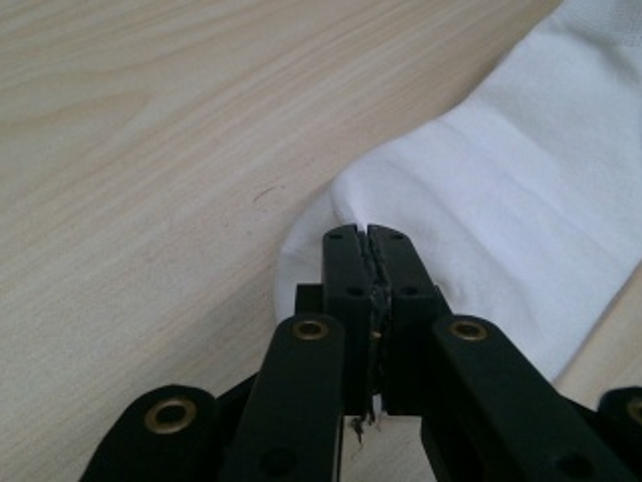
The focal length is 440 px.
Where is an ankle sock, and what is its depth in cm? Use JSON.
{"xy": [532, 187], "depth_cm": 16.2}
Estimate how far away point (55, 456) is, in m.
0.109
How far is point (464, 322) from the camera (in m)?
0.075
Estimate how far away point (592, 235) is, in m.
0.156
